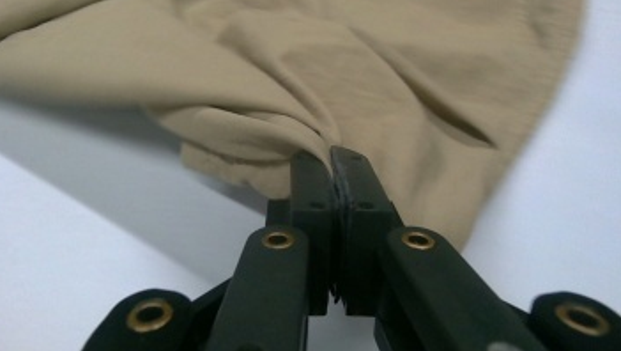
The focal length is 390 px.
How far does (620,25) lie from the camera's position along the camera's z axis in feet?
0.849

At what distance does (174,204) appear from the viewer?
16.9 cm

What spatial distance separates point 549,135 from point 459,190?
0.258 ft

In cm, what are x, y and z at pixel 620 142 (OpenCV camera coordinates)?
(14.9, -1.6, 18.9)

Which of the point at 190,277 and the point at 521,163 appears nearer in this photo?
the point at 190,277

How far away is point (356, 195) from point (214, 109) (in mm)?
82

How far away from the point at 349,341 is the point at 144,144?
13.6cm

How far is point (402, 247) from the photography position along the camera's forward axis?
0.072 metres

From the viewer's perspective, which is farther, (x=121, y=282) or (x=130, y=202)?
(x=130, y=202)

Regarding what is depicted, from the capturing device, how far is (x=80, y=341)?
0.431 feet

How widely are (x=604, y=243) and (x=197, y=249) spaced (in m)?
0.161

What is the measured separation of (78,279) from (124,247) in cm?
2.0

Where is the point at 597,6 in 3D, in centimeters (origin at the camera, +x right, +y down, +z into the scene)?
(20.2, -11.9, 27.5)

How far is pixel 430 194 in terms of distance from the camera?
0.145 metres

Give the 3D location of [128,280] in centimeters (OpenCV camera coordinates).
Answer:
(-7.0, 4.1, 14.6)

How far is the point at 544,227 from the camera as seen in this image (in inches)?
6.29

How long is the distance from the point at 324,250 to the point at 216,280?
7.9 cm

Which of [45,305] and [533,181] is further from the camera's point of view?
[533,181]

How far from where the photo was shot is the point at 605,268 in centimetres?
14.8

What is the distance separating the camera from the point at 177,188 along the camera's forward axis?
17.4 cm

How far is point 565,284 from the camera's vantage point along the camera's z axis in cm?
14.4
